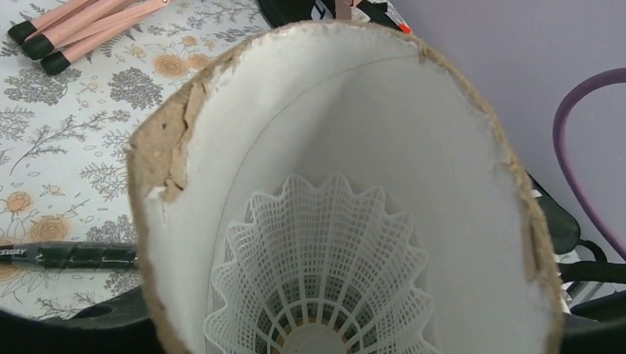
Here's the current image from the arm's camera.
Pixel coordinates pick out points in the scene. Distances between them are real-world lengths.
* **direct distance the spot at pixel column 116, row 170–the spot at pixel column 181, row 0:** 11.8 inches.
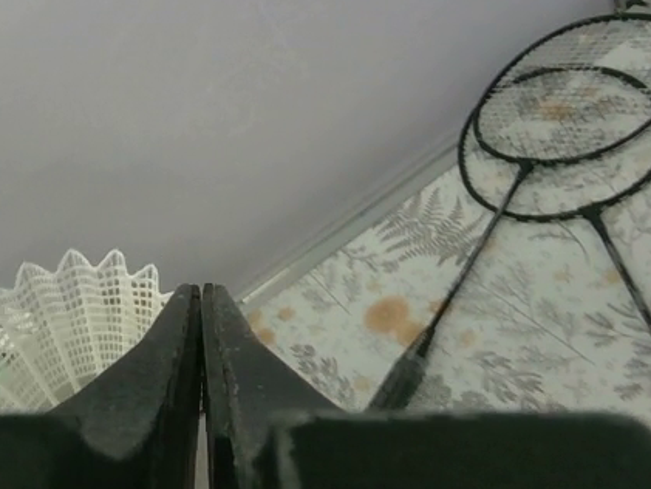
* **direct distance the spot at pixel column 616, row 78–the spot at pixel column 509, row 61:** 5.4 inches.
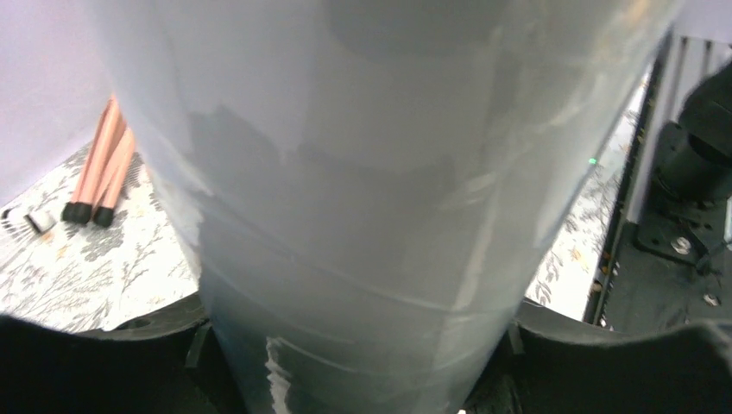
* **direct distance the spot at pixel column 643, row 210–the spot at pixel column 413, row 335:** 16.9 inches.
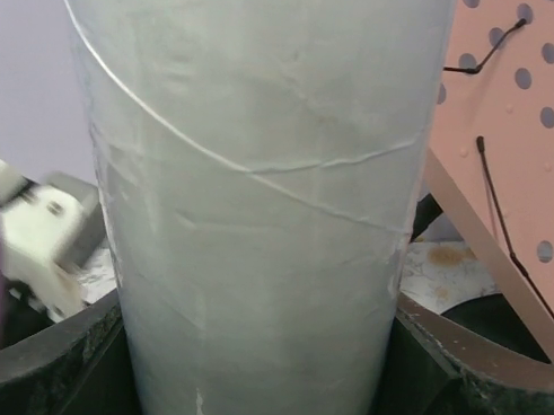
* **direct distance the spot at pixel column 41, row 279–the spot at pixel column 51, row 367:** 6.5 inches.
